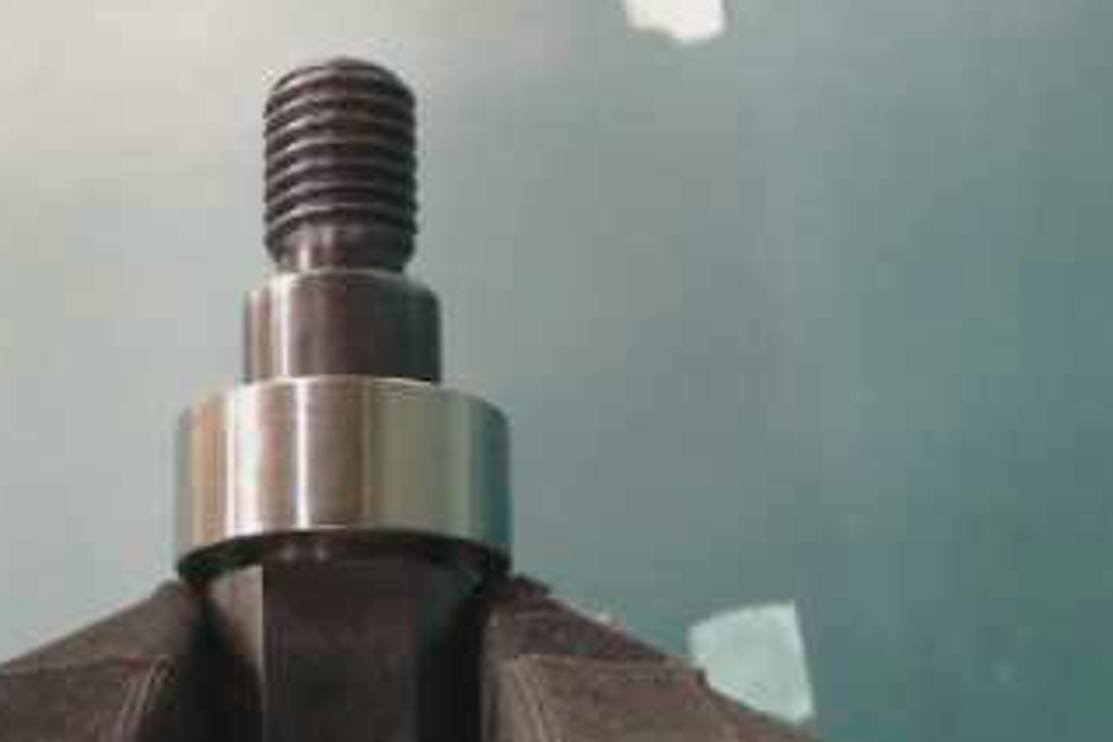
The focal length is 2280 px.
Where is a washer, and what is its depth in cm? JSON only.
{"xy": [334, 474], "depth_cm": 15.5}
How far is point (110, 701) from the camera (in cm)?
11.6
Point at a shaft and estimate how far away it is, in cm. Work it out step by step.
Pixel: (334, 180)
Edges: (180, 509), (505, 509)
Size in pixels = 505 - 180 = 325 px
Actual size ≈ 2.3 cm
Distance = focal length × actual size / size in pixels = 2280 × 2.3 / 325 = 16.1 cm
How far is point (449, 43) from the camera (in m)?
0.271
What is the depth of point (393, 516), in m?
0.154
